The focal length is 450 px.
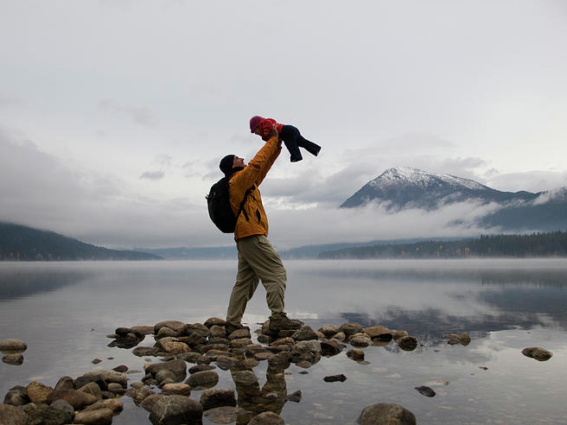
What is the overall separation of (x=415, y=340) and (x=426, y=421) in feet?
17.0

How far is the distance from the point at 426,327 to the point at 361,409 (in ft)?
24.1

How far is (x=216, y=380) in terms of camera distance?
6.89 metres

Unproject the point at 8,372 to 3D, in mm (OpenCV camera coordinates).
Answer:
(-4552, 2669, 7693)

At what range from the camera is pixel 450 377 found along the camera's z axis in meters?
6.69

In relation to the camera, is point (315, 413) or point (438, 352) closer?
point (315, 413)

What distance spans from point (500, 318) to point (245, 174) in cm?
970

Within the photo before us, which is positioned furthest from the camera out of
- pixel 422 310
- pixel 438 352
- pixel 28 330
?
pixel 422 310

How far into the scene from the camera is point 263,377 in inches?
281

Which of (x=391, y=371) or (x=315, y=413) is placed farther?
(x=391, y=371)

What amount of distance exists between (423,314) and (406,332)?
167 inches

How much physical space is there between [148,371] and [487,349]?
21.5ft

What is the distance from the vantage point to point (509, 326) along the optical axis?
39.5ft

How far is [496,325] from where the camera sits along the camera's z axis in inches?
483

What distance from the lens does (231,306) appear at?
1136 centimetres

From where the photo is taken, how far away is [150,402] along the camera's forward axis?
5663mm

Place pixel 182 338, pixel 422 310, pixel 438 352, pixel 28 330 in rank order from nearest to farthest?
pixel 438 352
pixel 182 338
pixel 28 330
pixel 422 310

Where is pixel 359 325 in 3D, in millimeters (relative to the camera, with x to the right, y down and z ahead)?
(2074, 3051, 11861)

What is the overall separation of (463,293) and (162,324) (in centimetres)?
1903

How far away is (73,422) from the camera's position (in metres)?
5.15

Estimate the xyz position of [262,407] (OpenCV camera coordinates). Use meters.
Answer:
(-0.26, 2.45, 5.59)

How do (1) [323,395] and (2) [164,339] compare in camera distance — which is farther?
(2) [164,339]

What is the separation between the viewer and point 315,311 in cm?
1694
